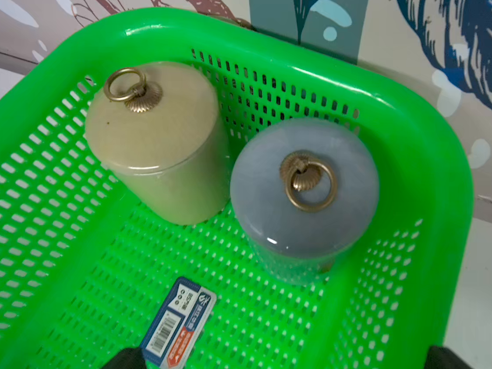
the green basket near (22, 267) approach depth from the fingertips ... 0.09 meters
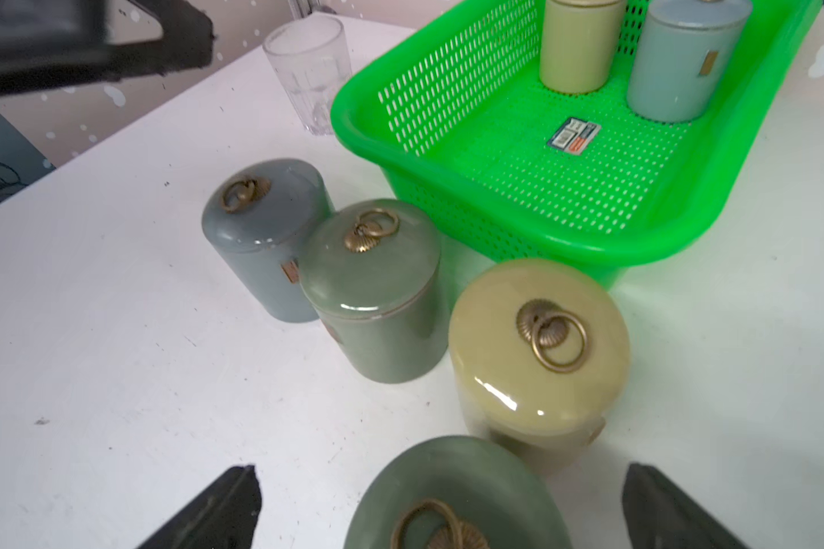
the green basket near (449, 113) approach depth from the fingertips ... 0.34 meters
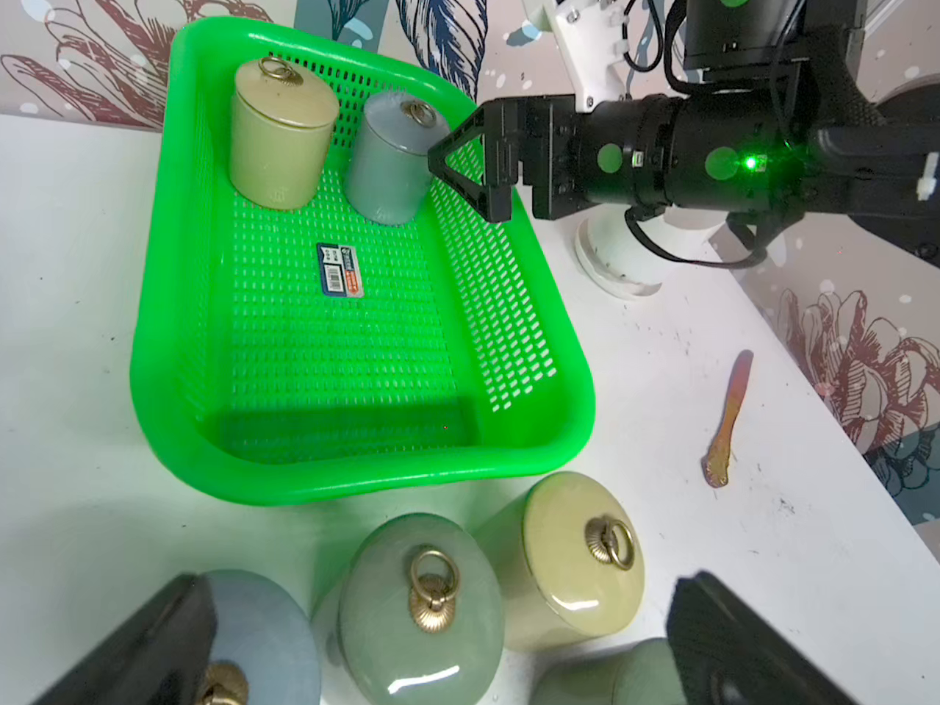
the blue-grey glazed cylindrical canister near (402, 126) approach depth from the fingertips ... 0.37 meters
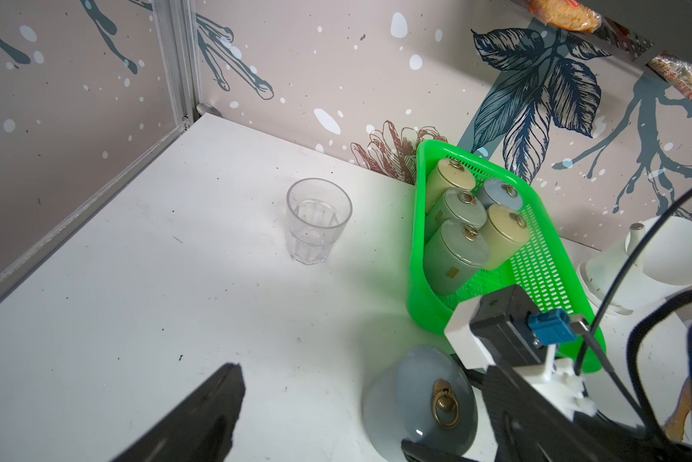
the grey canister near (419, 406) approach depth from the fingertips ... 0.06 meters
